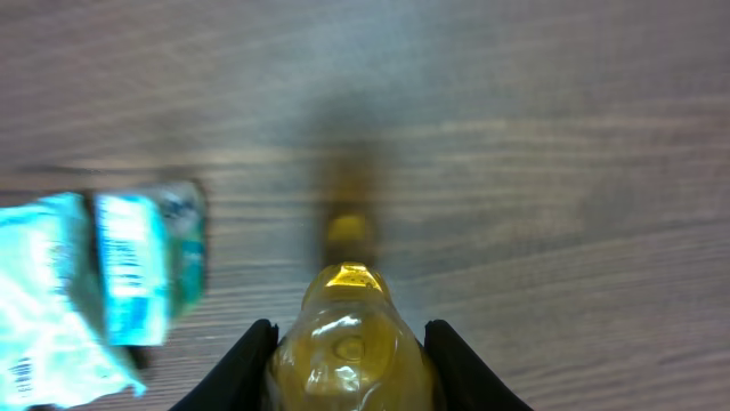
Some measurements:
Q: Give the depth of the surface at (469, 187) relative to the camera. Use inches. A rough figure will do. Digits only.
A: 8
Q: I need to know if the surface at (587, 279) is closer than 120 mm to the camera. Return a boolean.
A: False
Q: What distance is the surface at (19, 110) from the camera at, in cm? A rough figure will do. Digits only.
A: 20
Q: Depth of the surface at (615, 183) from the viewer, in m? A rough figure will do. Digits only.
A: 0.22
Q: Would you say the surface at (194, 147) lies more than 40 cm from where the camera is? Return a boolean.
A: False
